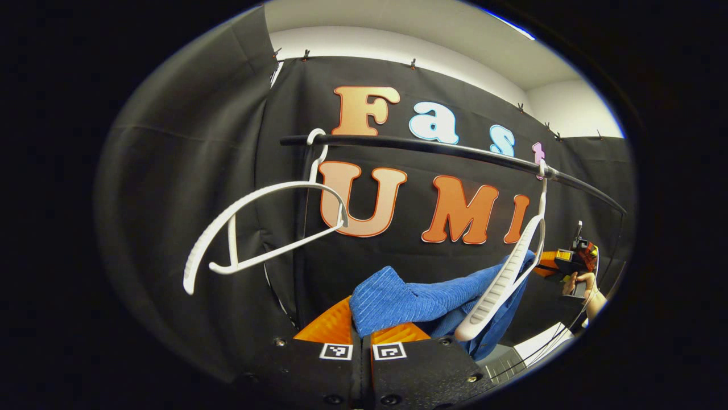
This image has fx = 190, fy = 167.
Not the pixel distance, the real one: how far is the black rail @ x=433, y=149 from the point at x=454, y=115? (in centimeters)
The direct distance between the black rail @ x=433, y=149 and the point at x=454, y=115 works out to 68.0 centimeters.
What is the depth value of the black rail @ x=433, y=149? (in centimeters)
Relative to the camera, the black rail @ x=433, y=149 sits at a depth of 21.0 centimeters.
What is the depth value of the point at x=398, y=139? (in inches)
The range from the camera to the point at x=398, y=139 is 8.7 inches.
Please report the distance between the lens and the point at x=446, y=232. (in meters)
The point at x=446, y=232 sits 0.712 meters from the camera.
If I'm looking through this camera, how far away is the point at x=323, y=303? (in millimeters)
The point at x=323, y=303 has a depth from the camera of 736 millimeters.
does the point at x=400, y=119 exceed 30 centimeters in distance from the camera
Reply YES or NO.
YES
